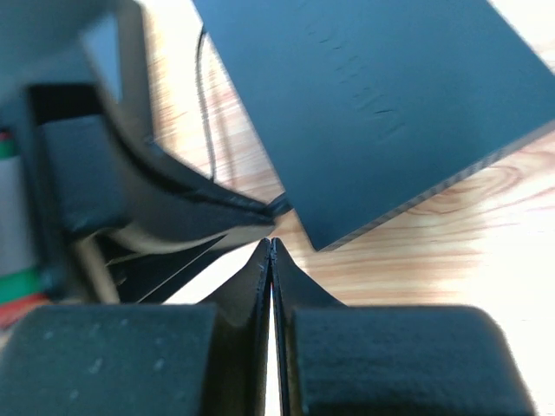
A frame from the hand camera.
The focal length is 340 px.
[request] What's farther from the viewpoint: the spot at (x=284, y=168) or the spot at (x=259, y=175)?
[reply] the spot at (x=259, y=175)
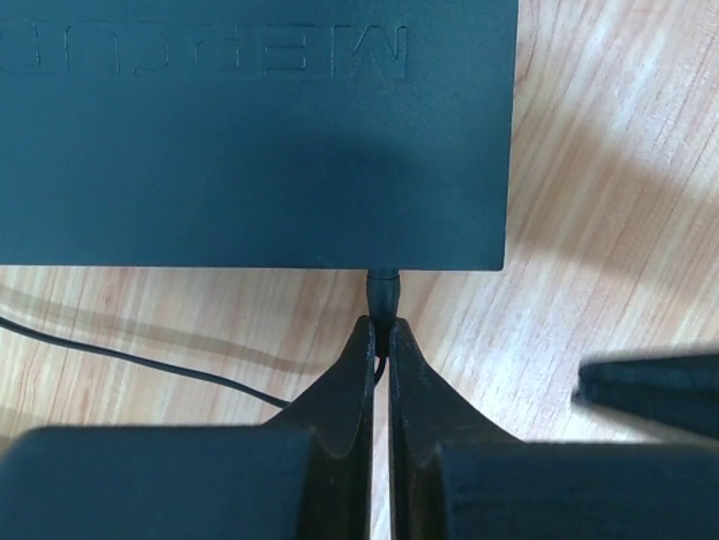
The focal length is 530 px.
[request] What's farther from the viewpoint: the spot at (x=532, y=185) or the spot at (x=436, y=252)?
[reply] the spot at (x=532, y=185)
